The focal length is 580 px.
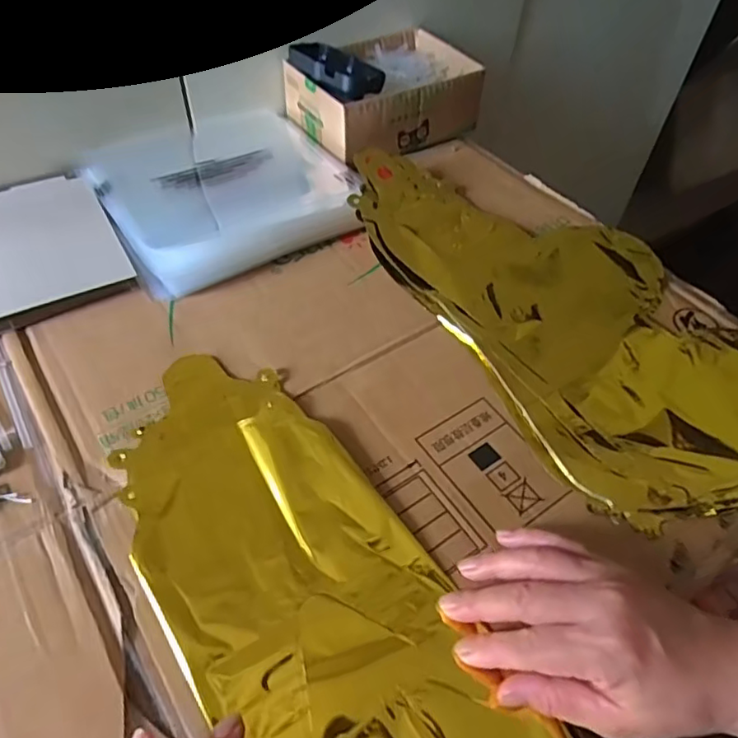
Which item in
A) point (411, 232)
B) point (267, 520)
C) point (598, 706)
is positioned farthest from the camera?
point (411, 232)

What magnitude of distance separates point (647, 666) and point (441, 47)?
660 mm

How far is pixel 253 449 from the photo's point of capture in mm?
387

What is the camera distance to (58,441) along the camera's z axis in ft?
1.30

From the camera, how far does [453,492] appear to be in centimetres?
38.3

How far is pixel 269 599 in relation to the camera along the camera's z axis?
0.33 m

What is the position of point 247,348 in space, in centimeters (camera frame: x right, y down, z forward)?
(-9.6, -1.6, 45.5)

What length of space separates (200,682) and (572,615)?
196mm

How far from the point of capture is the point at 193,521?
0.35 metres

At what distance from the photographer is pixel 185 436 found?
15.52 inches

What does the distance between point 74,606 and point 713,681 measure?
33.4 centimetres

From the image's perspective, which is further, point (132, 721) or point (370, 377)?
point (370, 377)

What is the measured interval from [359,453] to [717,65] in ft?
4.87

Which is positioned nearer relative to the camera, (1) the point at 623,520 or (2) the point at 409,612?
(2) the point at 409,612

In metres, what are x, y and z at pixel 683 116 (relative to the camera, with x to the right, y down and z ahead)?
(0.809, -0.650, 1.489)

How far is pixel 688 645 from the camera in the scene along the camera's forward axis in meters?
0.28

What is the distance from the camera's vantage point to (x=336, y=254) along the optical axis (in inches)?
21.00

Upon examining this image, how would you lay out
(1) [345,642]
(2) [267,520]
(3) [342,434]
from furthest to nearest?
(3) [342,434] → (2) [267,520] → (1) [345,642]

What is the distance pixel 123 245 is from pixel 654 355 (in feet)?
1.49

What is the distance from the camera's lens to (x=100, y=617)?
32.6 cm

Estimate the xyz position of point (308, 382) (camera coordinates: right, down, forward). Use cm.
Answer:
(-4.6, 1.0, 43.6)

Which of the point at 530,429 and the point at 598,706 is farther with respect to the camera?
the point at 530,429
